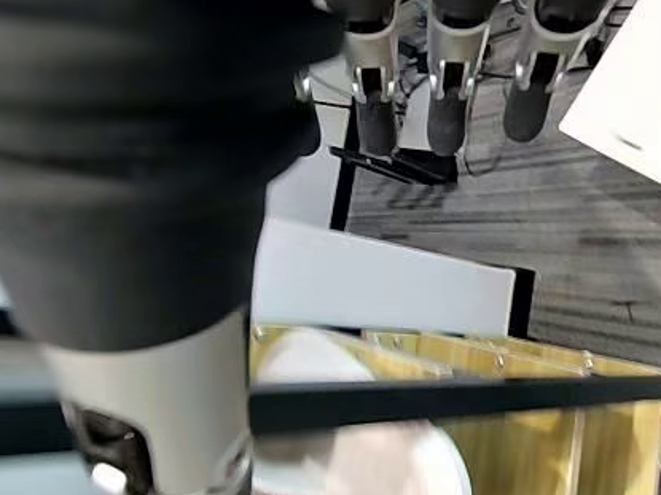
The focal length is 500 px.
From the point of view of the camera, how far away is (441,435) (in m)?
0.317

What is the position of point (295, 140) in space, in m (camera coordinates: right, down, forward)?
(-0.004, -0.014, 0.064)

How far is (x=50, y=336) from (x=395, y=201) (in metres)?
1.097

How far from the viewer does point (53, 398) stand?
8.01 inches

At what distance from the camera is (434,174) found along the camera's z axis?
39.92 inches

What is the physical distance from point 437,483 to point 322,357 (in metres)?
0.139

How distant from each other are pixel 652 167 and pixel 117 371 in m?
0.639

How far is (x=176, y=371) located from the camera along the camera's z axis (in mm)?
67

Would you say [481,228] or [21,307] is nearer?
[21,307]

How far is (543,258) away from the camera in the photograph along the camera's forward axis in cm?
80.5

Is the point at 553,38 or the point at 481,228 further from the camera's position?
the point at 481,228

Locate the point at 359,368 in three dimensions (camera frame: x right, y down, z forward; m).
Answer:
(0.023, 0.094, 0.388)

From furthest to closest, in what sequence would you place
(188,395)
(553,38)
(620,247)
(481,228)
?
1. (481,228)
2. (620,247)
3. (553,38)
4. (188,395)

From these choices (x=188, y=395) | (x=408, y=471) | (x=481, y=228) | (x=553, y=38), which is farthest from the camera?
(x=481, y=228)

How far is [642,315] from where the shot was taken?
2.191ft

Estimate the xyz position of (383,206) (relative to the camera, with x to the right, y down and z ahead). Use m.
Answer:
(0.126, -0.099, 1.177)

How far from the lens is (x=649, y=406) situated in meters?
0.555

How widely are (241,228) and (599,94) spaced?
2.258 feet

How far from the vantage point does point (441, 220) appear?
1007 mm

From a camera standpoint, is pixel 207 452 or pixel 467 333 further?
pixel 467 333

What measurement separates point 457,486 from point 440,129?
0.736ft

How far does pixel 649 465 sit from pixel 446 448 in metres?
0.392

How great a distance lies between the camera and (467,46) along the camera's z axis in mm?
146
